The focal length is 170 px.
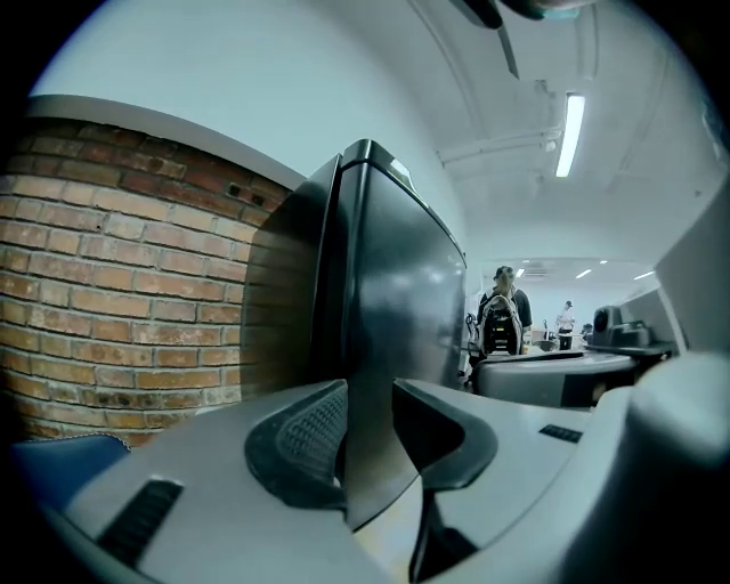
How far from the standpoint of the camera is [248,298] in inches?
12.28

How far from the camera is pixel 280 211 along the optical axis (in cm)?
23.2

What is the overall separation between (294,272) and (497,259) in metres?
3.405

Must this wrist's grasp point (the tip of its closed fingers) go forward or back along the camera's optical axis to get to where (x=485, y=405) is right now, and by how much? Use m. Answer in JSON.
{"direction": "back", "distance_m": 0.050}

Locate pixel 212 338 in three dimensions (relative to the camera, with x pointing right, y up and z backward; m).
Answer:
(-0.420, -0.122, -0.368)

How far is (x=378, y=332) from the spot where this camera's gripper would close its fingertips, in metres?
0.034

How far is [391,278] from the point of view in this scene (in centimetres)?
14.4

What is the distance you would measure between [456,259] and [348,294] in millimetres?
233

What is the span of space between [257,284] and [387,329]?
0.240 metres

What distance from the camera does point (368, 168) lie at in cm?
13.3

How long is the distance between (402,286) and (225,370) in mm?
545

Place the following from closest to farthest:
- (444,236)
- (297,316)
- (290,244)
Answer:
(297,316) → (290,244) → (444,236)

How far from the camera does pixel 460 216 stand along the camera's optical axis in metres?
2.382

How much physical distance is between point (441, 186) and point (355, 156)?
1964 millimetres

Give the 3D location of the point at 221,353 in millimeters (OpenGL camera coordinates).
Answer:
(-407, -167, -384)

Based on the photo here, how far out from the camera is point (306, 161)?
1.407ft

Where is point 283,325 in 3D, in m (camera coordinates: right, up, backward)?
(-0.088, -0.034, -0.168)

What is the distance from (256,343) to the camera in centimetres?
24.0

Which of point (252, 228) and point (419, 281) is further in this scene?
point (252, 228)

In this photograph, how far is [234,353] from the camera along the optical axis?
41.2 centimetres

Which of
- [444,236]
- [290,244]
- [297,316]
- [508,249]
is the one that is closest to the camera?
[297,316]

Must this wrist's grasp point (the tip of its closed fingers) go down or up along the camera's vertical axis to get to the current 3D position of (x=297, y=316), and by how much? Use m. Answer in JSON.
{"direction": "up", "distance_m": 0.032}

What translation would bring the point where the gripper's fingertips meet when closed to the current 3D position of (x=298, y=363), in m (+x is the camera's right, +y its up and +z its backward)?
(-0.072, -0.011, -0.036)

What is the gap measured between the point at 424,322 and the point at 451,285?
0.102 metres

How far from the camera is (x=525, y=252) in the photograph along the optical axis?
227.6 centimetres

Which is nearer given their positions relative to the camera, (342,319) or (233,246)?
(342,319)

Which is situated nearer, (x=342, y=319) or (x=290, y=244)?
(x=342, y=319)
